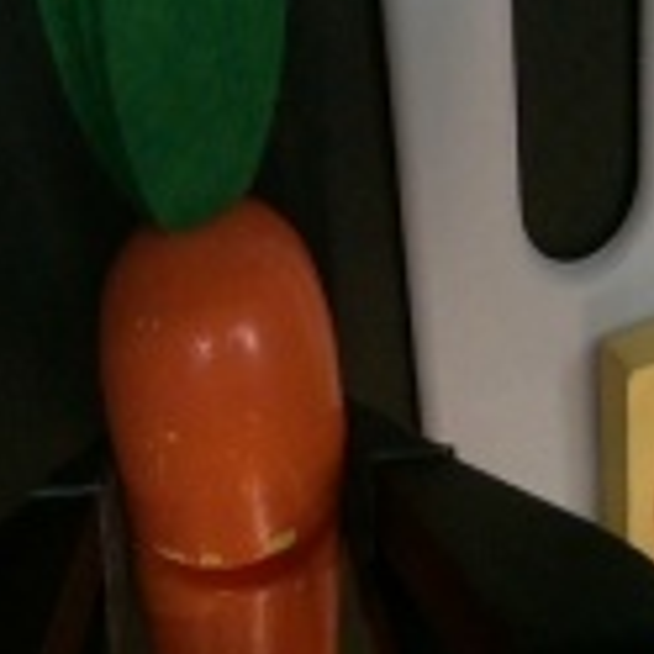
What's the depth to the spot at (651,213)? Answer: 0.152 meters
Estimate the distance from the camera to the spot at (514,461). Answer: 0.162 meters
Say the depth of the spot at (350,176). Answer: 0.142 meters
Please report the distance between the lens and the spot at (361,266). Answer: 0.147 meters
Is the spot at (524,276) more than 0.3 meters from where the picture was taken? Return a boolean. Answer: False
Give me the range from the camera to the spot at (588,292). Answer: 0.154 meters
